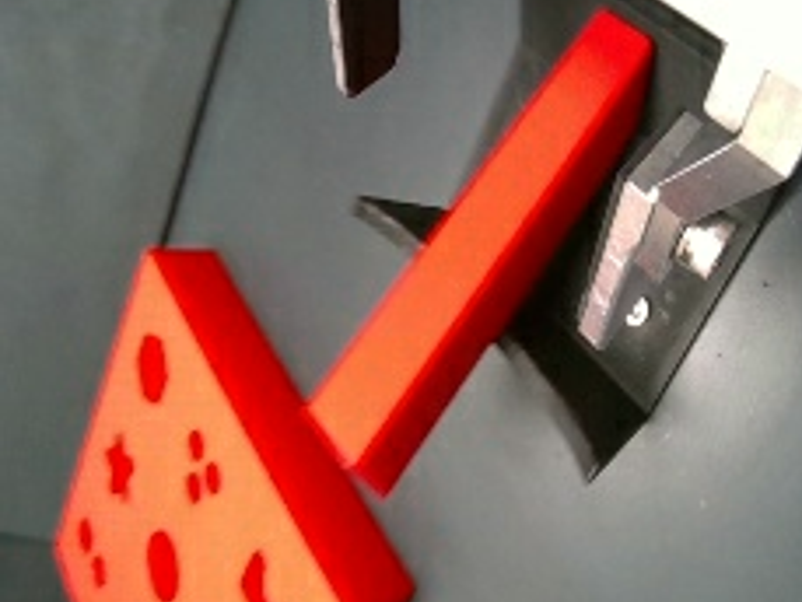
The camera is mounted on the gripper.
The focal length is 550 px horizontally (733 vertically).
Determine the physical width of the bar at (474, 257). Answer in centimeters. 4 centimeters
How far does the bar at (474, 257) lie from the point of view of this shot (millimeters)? 176 millimeters
